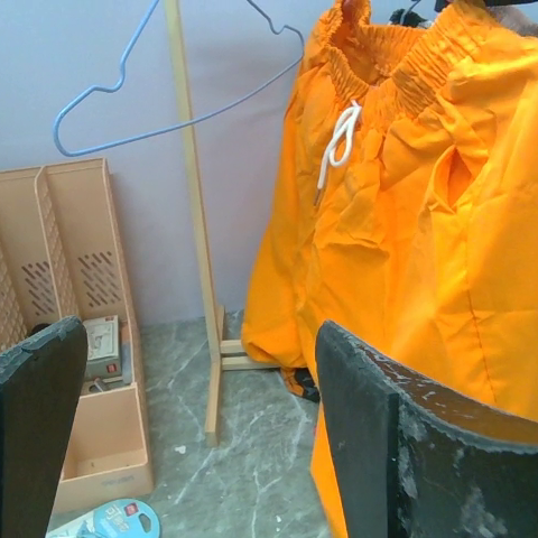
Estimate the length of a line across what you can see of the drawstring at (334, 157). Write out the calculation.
Actual span ≈ 11.0 cm
Edges: (316, 206), (356, 102)
Span in the image = √((356 − 316)² + (206 − 102)²) = 111 px
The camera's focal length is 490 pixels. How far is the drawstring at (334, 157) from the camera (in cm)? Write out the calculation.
Distance from the camera = focal length × actual span / span in the image = 490 × 11.0 / 111 = 48.6 cm
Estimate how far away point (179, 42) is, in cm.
46.6
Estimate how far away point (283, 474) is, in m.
0.49
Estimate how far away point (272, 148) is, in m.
0.70
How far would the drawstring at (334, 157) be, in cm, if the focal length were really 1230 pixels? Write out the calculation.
Distance from the camera = focal length × actual span / span in the image = 1230 × 11.0 / 111 = 121.9 cm
